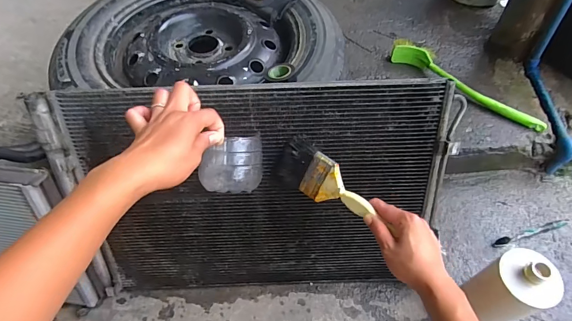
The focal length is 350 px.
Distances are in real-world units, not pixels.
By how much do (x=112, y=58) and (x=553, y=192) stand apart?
38.06 inches

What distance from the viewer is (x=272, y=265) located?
0.629m

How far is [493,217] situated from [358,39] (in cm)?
56.4

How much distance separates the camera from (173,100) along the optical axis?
1.217ft

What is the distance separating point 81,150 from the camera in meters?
0.514

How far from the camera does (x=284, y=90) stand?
477 mm

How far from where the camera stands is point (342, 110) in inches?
19.32

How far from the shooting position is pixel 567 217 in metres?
0.728

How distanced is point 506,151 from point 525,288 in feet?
1.240

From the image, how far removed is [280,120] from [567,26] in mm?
773

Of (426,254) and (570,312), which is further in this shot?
(570,312)

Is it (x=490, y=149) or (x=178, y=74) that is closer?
(x=178, y=74)

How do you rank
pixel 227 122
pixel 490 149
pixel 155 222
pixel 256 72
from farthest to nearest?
pixel 490 149, pixel 256 72, pixel 155 222, pixel 227 122

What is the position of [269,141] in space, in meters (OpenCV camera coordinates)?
(-0.025, -0.028, 0.512)

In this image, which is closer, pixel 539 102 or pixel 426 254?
pixel 426 254

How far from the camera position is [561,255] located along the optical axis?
68.1 centimetres

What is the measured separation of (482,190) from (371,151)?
0.409 m

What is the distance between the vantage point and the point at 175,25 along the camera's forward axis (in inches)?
28.32

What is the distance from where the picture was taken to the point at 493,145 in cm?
74.0

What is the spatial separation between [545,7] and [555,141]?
29.2 centimetres

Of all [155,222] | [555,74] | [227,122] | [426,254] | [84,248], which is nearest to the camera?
[84,248]

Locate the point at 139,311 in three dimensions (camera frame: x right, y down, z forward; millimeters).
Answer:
(-266, 275, 633)

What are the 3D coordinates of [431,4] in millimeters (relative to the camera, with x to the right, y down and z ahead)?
(445, -479, 1078)
